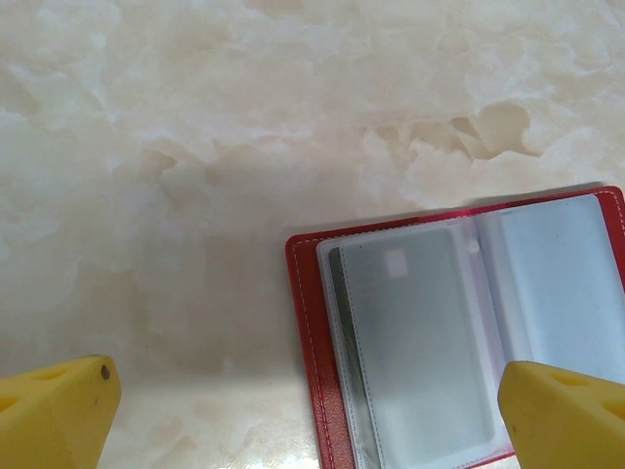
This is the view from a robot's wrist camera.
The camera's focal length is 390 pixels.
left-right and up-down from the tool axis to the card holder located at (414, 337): right: 4.1 cm, down: 2.9 cm
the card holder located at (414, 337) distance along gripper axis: 4.9 cm
